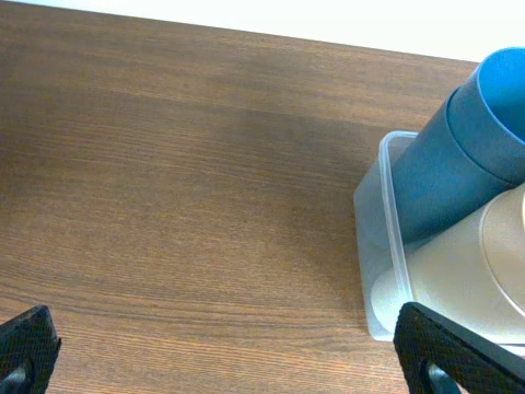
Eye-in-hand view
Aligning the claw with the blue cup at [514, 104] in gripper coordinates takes 208 millimetres right and 21 millimetres up.
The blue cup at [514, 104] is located 282 millimetres from the end effector's fingertips.
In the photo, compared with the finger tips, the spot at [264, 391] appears lower.
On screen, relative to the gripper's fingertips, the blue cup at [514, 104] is higher.
